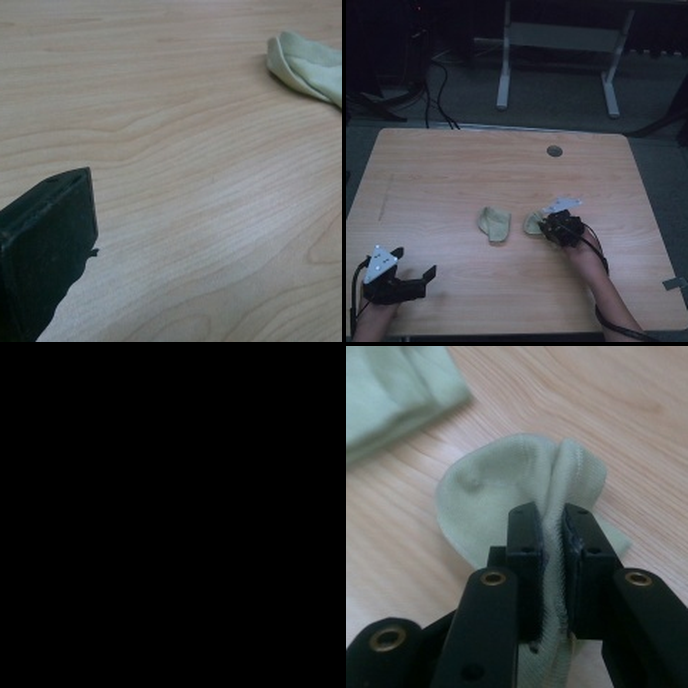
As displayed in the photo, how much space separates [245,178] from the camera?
0.555ft

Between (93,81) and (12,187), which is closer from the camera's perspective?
(12,187)

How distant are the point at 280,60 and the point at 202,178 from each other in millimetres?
127

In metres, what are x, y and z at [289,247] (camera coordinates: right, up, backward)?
(0.056, -0.036, -0.140)

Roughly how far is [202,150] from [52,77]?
0.124 metres

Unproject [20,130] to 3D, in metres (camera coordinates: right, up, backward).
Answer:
(-0.085, 0.023, -0.189)

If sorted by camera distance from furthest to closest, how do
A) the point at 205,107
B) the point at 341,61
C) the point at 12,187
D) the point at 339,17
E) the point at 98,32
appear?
the point at 339,17 → the point at 98,32 → the point at 341,61 → the point at 205,107 → the point at 12,187

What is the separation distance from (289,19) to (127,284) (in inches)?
13.91

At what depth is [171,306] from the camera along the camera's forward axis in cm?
12.1

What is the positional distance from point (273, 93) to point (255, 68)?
3.7cm

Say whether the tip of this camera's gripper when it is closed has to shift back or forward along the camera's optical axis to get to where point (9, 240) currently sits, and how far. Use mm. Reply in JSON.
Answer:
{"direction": "back", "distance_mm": 51}

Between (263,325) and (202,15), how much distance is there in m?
0.316

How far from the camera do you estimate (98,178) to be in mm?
166

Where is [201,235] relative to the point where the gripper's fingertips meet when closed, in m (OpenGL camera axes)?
(-0.011, -0.023, -0.032)

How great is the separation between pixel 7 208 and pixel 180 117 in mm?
147

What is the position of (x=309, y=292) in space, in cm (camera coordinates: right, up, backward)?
(5.9, -5.2, -12.5)

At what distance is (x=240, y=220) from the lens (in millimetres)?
150

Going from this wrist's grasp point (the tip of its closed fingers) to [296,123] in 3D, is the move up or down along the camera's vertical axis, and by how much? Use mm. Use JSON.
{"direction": "up", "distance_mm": 41}

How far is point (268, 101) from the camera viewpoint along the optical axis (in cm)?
22.3

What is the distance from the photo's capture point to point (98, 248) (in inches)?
5.44

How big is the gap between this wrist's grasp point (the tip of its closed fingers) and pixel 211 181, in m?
0.056

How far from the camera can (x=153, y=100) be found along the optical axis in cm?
21.6

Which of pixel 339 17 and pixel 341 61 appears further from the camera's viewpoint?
pixel 339 17

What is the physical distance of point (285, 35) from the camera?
23.9 centimetres

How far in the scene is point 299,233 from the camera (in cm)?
14.5

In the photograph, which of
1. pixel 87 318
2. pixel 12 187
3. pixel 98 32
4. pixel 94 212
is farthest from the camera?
pixel 98 32

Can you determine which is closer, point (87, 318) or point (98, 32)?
point (87, 318)
